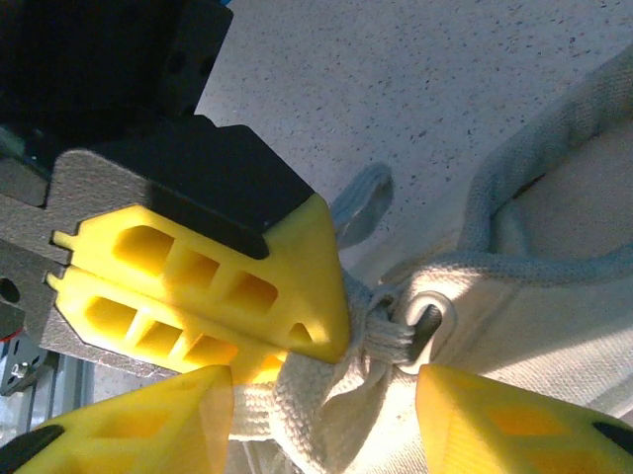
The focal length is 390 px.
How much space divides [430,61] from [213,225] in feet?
0.751

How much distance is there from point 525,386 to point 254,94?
1.066 ft

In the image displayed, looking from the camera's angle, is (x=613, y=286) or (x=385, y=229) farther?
(x=385, y=229)

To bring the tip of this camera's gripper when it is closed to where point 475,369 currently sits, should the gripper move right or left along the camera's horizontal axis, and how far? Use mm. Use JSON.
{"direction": "right", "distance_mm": 38}

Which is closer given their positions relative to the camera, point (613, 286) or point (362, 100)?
point (613, 286)

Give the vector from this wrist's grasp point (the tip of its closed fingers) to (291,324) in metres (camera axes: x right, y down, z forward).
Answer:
(-0.007, -0.016, -0.008)

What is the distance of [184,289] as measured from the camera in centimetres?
8.0

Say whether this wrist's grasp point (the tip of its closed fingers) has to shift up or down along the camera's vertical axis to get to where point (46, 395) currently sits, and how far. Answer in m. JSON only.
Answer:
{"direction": "down", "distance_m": 0.094}

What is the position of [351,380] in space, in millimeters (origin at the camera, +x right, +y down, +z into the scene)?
(8, 34, 94)

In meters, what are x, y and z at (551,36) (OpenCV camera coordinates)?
(0.126, -0.111, 0.207)

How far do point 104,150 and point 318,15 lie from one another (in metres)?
0.345

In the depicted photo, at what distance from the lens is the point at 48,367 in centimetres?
33.3

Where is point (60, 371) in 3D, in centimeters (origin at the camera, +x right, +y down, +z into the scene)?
(-21.8, 11.1, 32.4)

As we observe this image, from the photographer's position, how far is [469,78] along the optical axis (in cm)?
22.5

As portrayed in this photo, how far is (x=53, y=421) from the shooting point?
0.066m

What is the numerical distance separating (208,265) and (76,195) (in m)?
0.028

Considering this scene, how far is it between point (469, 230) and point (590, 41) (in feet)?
0.548

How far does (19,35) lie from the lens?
68mm

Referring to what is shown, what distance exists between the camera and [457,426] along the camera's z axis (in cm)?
6.7

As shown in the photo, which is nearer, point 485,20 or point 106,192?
point 106,192

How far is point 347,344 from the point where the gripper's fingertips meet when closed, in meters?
0.011

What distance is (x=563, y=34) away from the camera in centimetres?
20.3

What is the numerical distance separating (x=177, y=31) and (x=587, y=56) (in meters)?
0.198

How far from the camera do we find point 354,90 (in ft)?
0.906

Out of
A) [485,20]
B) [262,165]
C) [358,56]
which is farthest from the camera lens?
[358,56]

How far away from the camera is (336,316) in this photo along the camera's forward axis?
0.091 meters

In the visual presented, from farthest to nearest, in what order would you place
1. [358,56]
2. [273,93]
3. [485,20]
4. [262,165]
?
[273,93] → [358,56] → [485,20] → [262,165]
